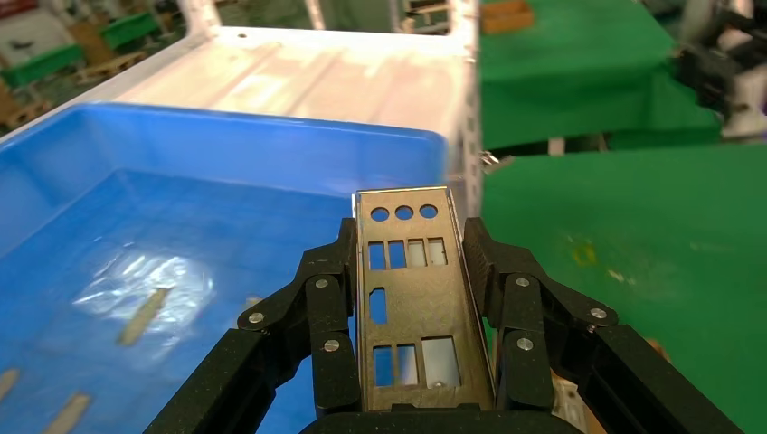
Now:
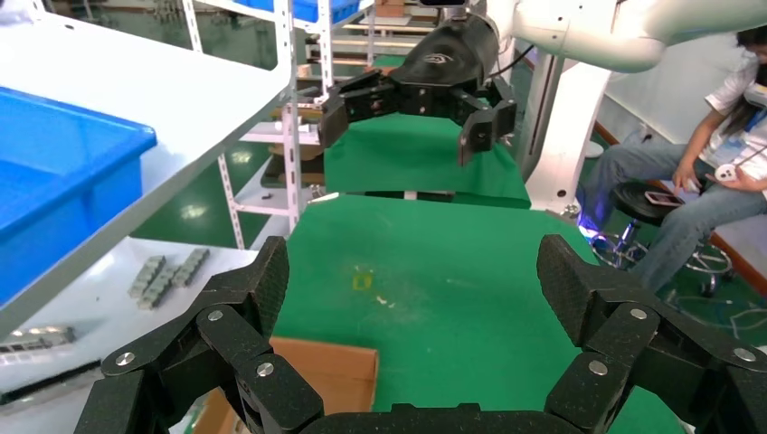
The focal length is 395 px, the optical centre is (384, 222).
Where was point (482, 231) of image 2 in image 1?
[711, 178]
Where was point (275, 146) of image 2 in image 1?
hidden
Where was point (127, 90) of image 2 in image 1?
[328, 89]
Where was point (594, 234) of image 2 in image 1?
out of view
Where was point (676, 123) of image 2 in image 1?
out of view
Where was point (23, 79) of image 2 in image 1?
[237, 98]
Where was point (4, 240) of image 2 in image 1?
hidden
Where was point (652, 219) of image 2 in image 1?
out of view
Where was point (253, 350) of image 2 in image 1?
on the gripper
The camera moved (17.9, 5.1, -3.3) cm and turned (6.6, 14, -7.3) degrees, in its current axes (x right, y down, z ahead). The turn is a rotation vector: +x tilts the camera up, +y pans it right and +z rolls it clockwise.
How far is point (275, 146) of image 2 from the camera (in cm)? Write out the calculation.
Match in image 1: hidden, so can't triangulate
Depth by eye ≈ 218.9 cm
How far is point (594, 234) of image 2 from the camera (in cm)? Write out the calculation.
Match in image 1: out of view, so can't triangulate
Depth by eye ≈ 219.2 cm
